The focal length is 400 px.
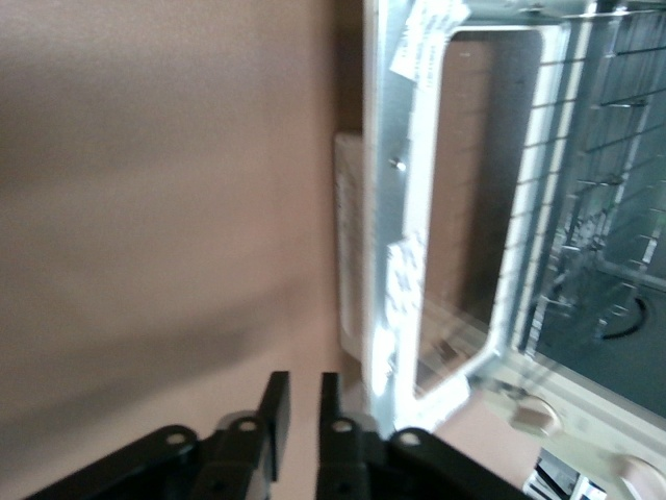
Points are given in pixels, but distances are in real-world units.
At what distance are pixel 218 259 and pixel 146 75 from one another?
0.252 feet

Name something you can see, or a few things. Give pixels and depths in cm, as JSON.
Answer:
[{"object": "pale handle", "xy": [349, 240], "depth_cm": 21.8}]

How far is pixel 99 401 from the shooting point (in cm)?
16.2

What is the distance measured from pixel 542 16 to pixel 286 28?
13.7 cm

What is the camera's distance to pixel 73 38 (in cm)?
11.8

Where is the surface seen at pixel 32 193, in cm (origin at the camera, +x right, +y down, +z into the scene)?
(-9.6, -1.8, 12.5)

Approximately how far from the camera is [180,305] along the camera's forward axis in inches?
6.76

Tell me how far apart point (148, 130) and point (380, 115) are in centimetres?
8.7

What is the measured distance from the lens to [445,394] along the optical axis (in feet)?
0.96

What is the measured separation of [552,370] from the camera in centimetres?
31.7

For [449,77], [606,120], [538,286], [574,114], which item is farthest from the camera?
[538,286]

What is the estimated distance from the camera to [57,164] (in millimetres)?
126

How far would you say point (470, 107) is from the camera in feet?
0.85

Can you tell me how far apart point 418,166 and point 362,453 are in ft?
0.42

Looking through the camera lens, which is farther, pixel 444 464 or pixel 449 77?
pixel 449 77

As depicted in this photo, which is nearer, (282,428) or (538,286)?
(282,428)

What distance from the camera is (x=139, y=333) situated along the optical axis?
164mm

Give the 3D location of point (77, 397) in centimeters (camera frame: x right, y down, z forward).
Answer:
(-10.2, 5.7, 15.5)
